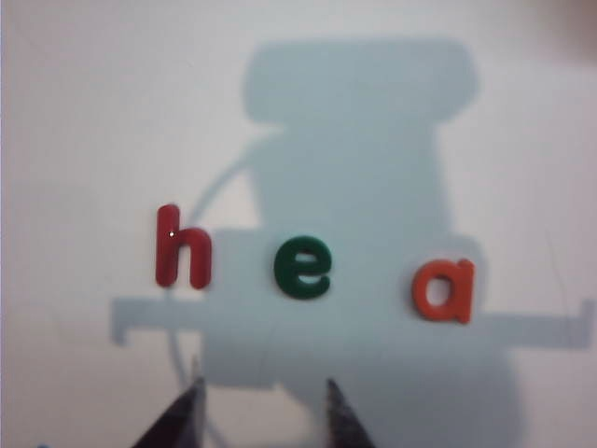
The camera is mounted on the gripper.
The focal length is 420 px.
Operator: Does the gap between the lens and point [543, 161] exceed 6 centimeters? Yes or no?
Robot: Yes.
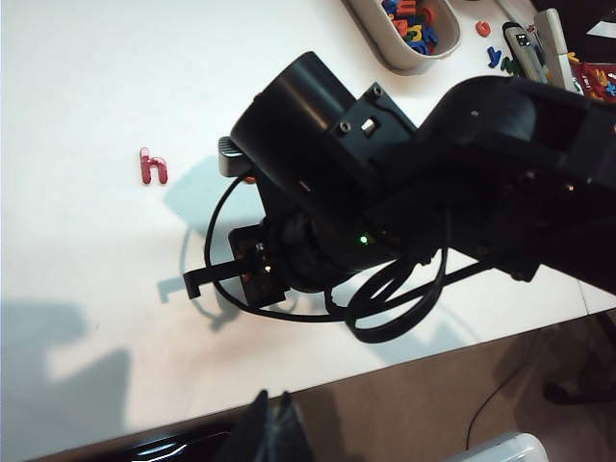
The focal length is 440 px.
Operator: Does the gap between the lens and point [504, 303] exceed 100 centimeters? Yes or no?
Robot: No.
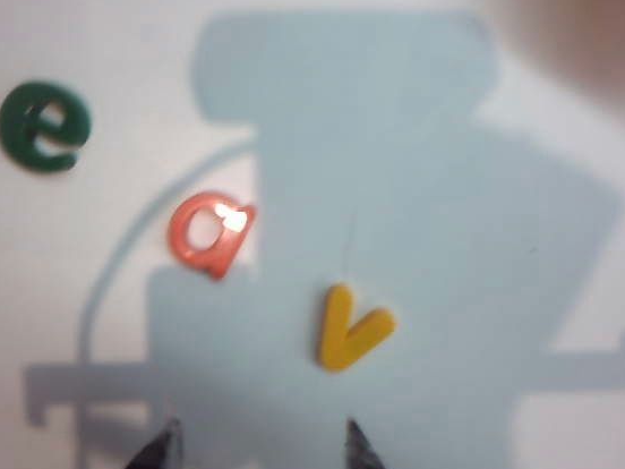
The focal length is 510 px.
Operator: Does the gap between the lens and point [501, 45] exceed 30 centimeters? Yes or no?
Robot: No.
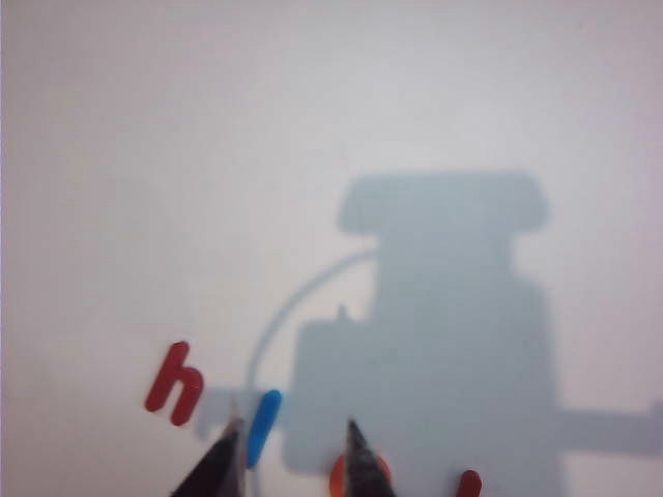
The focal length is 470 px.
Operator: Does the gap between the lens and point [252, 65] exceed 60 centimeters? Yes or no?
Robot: No.
